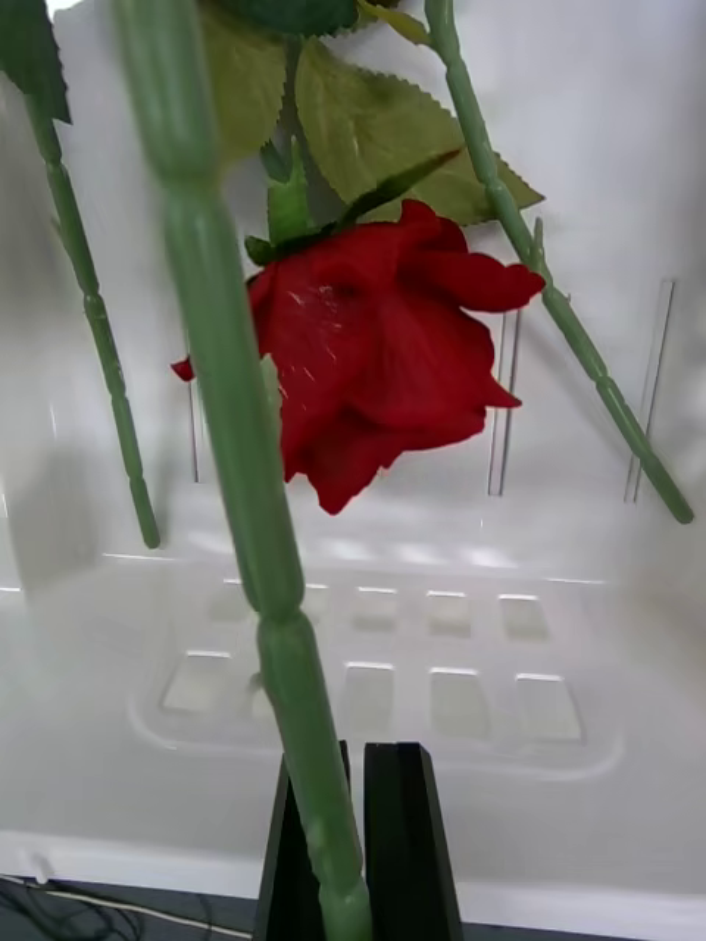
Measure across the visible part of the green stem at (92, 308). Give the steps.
Real span ≈ 15.5 cm
Edge pixels: (36, 99), (157, 546)
Span in the image = √((157 − 36)² + (546 − 99)²) = 463 px
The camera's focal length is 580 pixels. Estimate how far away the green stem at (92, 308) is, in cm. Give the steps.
Distance from the camera = focal length × real span ÷ span in the image = 580 × 15.5 ÷ 463 = 19.4 cm
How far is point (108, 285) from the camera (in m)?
0.199
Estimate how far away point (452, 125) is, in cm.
16.0
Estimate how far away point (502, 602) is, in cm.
20.6
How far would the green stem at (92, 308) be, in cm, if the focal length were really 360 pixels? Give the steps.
Distance from the camera = focal length × real span ÷ span in the image = 360 × 15.5 ÷ 463 = 12.1 cm
